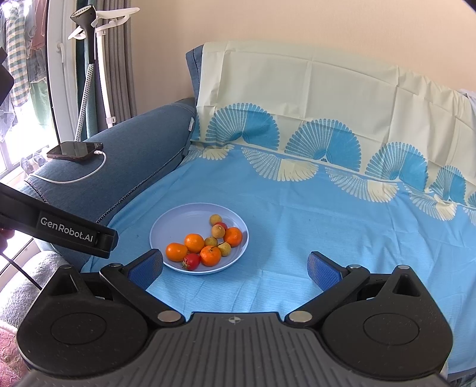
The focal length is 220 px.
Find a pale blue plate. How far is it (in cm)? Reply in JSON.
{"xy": [186, 219], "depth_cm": 48.8}
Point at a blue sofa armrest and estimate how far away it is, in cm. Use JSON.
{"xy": [146, 147], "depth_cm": 56.6}
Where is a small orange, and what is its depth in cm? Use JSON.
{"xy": [194, 242], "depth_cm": 40.4}
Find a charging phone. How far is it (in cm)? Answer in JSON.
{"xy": [71, 151], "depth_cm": 40.2}
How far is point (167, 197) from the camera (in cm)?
56.6
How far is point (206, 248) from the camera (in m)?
0.39
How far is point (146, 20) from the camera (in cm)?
78.4
